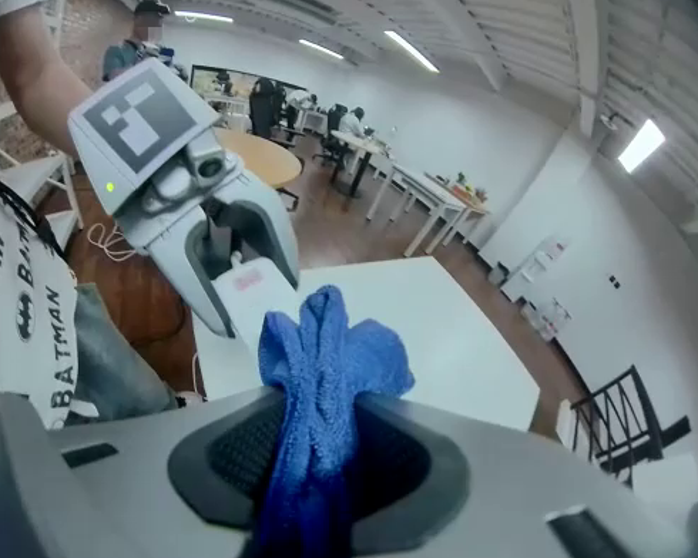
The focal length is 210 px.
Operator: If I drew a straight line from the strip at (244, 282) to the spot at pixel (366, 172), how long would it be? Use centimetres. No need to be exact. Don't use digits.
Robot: five hundred eleven centimetres
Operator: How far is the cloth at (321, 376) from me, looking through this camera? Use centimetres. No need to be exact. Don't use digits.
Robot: nine centimetres
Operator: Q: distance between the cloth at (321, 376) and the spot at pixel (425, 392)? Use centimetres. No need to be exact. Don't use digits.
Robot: thirty-six centimetres
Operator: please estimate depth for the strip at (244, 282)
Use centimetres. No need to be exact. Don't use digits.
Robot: sixteen centimetres
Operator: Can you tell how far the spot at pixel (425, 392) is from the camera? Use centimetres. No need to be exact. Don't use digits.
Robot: thirty-seven centimetres
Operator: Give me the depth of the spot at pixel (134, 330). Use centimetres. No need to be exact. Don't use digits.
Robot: seventy-seven centimetres
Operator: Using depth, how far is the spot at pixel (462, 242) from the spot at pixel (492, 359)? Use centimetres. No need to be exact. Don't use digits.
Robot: three hundred eighty-seven centimetres
